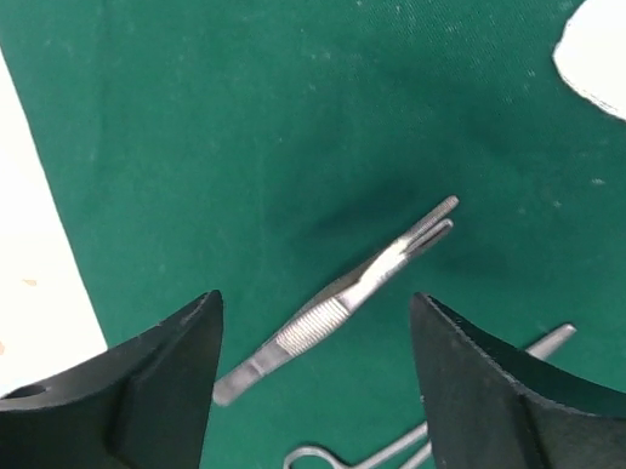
Query: What's the distance to pixel (125, 422) from the camera position? Roughly is fine.
Result: About 8 centimetres
Query: Would you say pixel (295, 72) lies more than 20 centimetres from where the camera is?
Result: No
Query: Range to pixel (580, 21)? Roughly is fine.
Result: About 13 centimetres
Query: Would you say pixel (269, 362) or pixel (214, 17) is farther from the camera?
Result: Pixel (269, 362)
